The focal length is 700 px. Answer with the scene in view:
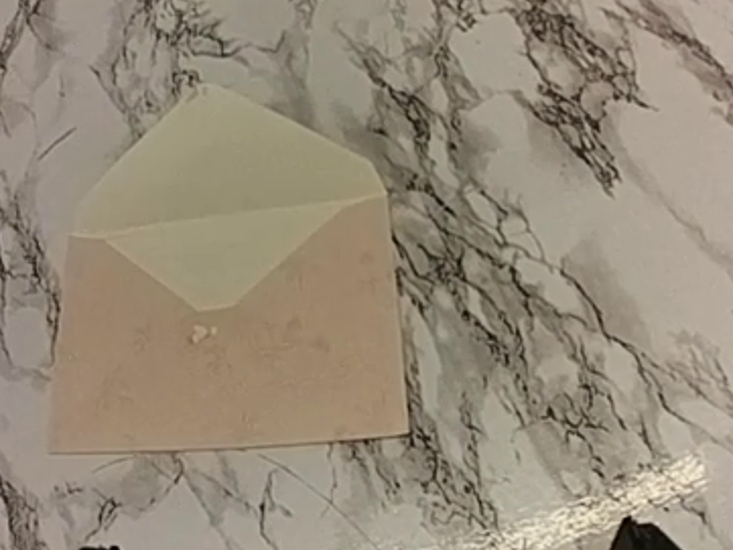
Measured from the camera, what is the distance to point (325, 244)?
314 mm

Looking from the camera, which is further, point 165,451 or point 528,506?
point 165,451

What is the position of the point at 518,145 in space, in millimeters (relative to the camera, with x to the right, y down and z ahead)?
(73, -61, 325)

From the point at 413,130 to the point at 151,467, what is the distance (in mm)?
197

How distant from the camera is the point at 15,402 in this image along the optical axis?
30.0 centimetres

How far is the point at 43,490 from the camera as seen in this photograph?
0.920ft

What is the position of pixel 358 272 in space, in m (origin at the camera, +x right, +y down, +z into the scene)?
(-0.004, -0.001, 0.306)

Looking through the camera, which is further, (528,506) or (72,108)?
(72,108)

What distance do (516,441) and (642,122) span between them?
16.8 cm

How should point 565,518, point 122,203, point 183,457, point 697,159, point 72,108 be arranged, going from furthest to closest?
point 72,108 > point 122,203 > point 697,159 > point 183,457 > point 565,518

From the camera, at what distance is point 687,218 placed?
0.977ft

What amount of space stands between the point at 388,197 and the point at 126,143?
0.482 ft

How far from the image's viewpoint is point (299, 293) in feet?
1.001

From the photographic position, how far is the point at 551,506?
0.839 feet

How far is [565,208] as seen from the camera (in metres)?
0.308

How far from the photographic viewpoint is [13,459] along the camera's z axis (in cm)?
28.8

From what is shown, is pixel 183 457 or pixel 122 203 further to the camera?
pixel 122 203

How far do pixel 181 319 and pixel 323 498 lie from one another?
0.102 m

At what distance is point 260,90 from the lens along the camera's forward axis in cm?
35.8

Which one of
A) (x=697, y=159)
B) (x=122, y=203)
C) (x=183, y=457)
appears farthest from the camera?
(x=122, y=203)

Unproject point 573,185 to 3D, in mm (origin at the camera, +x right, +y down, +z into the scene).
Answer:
(96, -40, 312)

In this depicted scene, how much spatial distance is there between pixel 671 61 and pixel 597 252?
4.88 inches

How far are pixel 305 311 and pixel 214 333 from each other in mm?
42
